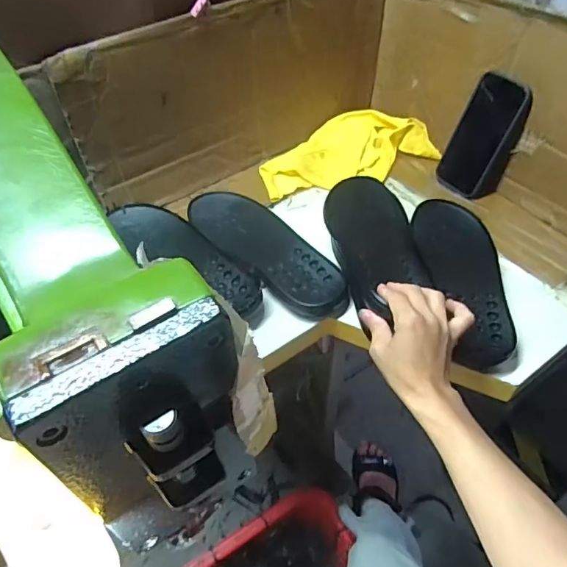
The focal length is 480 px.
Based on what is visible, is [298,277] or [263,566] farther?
[263,566]

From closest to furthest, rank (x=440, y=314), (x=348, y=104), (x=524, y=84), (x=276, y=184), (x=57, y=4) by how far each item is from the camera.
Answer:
(x=440, y=314) → (x=57, y=4) → (x=524, y=84) → (x=276, y=184) → (x=348, y=104)

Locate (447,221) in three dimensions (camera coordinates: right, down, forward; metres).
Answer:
(0.236, -0.088, 0.702)

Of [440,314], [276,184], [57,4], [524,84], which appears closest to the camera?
[440,314]

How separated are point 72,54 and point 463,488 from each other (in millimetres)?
638

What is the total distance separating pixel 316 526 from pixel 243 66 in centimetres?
92.0

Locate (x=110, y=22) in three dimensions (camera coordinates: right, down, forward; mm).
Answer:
(-213, -319, 611)

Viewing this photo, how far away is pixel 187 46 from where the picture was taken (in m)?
0.68

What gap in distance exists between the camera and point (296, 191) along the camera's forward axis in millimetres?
786

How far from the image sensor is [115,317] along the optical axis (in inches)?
6.08

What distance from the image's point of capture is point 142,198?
2.422ft

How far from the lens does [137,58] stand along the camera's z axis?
64.6 cm

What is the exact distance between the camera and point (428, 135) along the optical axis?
841 millimetres

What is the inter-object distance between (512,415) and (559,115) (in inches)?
36.13

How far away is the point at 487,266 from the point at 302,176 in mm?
328

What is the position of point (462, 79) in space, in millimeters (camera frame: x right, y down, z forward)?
(273, -310, 760)

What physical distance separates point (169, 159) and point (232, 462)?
611mm

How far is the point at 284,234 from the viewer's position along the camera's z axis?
691 millimetres

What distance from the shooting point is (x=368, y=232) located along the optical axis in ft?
2.02

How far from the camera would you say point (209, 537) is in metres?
1.15

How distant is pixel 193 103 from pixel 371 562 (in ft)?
2.24

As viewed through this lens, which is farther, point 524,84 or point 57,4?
point 524,84

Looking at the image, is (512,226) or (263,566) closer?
(512,226)
